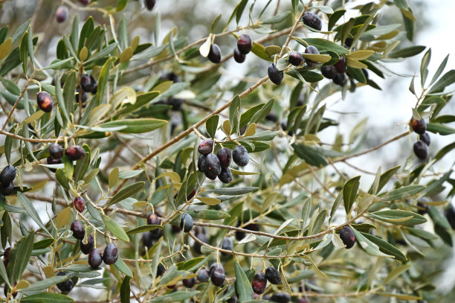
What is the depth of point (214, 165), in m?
1.490
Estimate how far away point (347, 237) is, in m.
1.513
